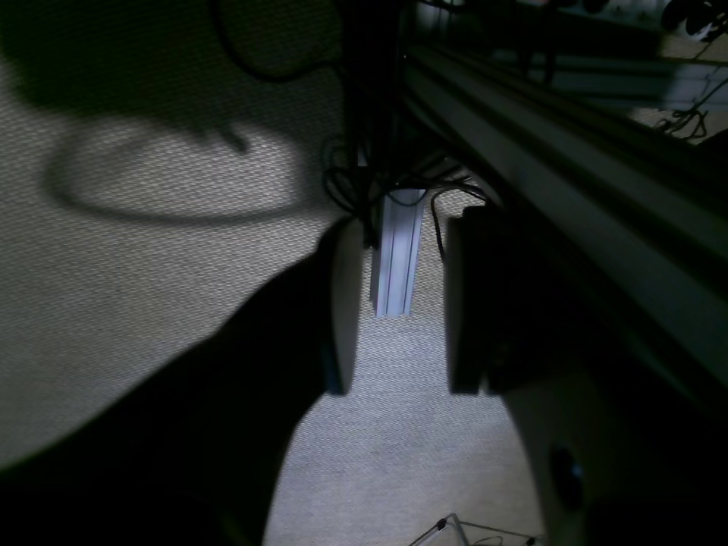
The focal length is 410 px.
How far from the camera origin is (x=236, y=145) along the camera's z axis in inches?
19.88

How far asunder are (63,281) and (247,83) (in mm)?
366

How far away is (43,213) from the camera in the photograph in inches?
21.13

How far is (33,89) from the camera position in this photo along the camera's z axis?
0.46 m

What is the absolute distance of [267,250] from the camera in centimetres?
58.2

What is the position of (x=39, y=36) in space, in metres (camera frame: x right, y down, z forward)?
(-0.313, -0.230, 0.438)

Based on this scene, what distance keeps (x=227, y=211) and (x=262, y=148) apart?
9.6cm

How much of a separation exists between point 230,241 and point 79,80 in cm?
22.5

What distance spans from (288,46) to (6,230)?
0.41 m

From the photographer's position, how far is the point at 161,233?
22.04 inches

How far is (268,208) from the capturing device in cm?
54.9

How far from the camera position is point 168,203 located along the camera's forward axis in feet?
1.77

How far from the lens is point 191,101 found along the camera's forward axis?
47.8cm

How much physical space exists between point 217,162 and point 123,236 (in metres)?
0.16

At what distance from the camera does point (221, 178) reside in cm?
52.5

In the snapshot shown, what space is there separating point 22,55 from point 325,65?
0.29 metres

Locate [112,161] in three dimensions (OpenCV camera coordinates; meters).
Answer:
(-0.283, -0.127, 0.508)

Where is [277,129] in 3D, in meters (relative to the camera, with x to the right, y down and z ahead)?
(-0.098, -0.167, 0.497)
